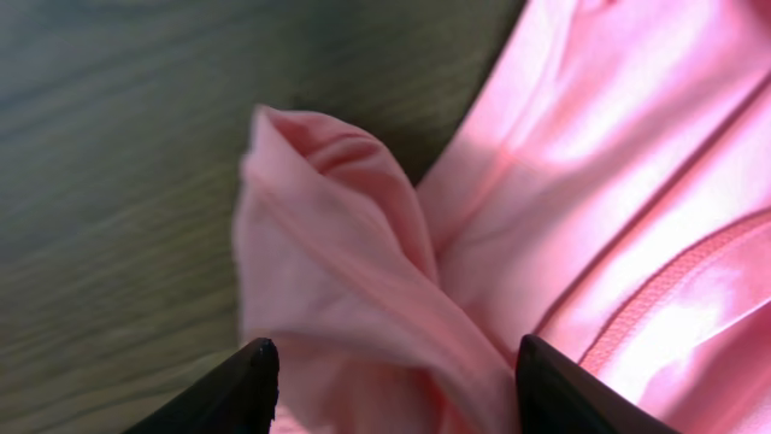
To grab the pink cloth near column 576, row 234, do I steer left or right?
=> The pink cloth near column 576, row 234? right.
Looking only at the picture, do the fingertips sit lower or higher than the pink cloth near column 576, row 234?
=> In the picture, the fingertips appear lower than the pink cloth near column 576, row 234.
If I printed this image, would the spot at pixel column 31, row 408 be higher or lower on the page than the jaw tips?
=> The spot at pixel column 31, row 408 is lower in the image.
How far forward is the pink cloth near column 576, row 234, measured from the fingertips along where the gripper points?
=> About 4.1 cm, forward only.
